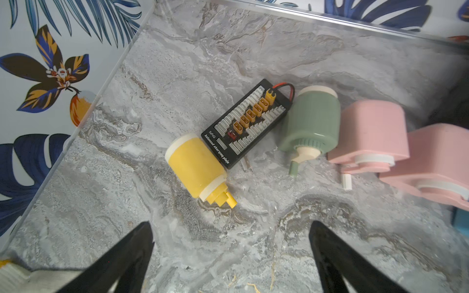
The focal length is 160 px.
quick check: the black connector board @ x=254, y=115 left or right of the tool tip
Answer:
right
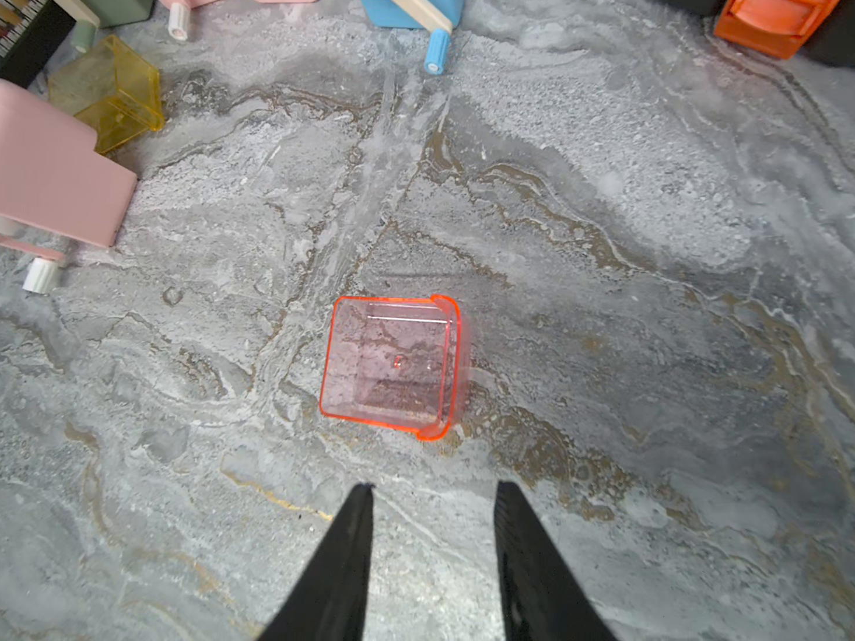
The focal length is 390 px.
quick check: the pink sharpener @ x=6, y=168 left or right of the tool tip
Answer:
left
